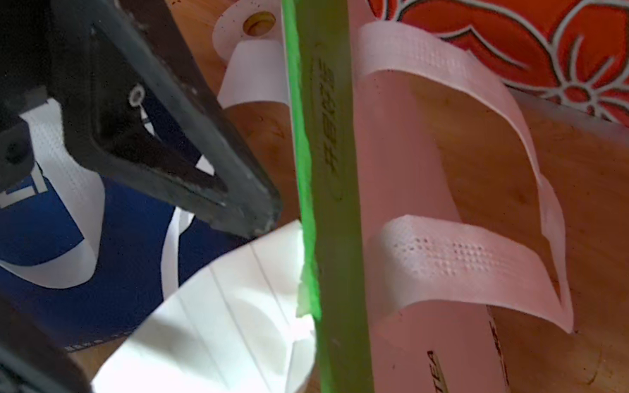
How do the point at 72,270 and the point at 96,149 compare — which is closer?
the point at 96,149

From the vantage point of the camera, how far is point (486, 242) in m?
0.137

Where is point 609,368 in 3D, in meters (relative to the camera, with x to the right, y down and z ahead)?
(0.212, 0.115, 0.308)

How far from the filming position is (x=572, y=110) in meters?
0.460

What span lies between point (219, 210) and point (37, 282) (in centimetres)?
26.5

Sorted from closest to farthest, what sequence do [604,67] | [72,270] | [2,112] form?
1. [2,112]
2. [72,270]
3. [604,67]

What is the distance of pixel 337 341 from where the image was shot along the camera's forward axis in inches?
4.02

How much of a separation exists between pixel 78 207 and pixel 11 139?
0.612 feet

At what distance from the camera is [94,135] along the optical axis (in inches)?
6.10

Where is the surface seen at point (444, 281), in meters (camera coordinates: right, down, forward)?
(0.037, 0.023, 0.128)

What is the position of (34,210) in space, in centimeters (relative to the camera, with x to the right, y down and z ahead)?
(-18.3, 1.2, 33.3)

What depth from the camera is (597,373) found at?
0.308 meters

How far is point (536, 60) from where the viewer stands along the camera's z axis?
18.07 inches

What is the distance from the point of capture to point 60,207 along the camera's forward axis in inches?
13.19

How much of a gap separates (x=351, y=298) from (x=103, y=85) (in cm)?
9.3

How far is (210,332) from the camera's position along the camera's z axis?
112 millimetres

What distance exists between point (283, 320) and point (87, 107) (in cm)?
8.8

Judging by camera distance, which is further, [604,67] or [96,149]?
[604,67]

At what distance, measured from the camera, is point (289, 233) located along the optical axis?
0.375 feet

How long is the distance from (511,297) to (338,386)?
0.063 m

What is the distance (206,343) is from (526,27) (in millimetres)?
437

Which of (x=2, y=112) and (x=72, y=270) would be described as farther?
(x=72, y=270)

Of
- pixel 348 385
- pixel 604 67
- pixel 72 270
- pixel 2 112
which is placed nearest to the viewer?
pixel 348 385
